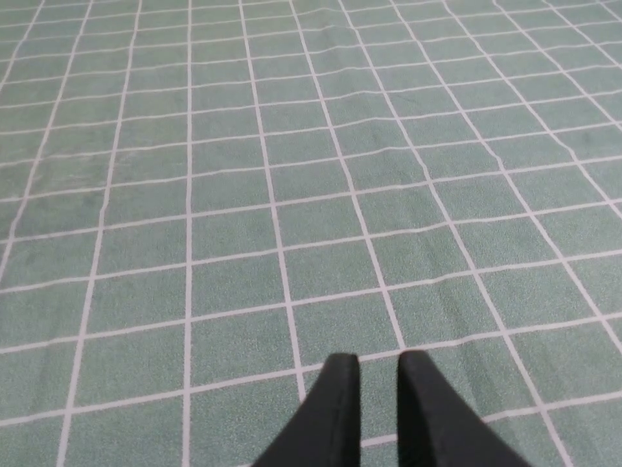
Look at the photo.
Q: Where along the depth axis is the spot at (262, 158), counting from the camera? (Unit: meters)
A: 0.387 m
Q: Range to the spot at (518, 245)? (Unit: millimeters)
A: 310 mm
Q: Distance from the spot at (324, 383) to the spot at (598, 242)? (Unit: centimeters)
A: 25.8 cm
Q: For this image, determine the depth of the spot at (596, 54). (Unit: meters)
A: 0.471 m
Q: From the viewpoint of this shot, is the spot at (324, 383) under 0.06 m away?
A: no
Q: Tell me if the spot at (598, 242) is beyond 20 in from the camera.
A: no
